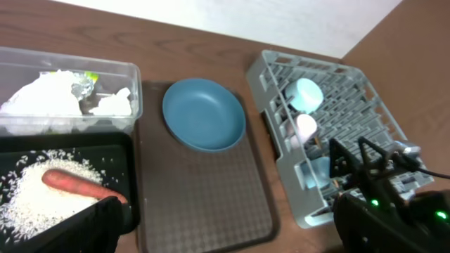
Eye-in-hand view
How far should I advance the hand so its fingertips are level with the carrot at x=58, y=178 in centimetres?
about 21.6 cm

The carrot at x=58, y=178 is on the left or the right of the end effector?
left

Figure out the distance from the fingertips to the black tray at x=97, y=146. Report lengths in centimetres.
about 42.8 cm

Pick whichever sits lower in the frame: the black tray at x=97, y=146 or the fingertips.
the fingertips

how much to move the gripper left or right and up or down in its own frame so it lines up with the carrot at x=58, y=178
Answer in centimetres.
left by 26.8 cm and down by 16.2 cm

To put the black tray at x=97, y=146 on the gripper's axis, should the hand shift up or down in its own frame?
down

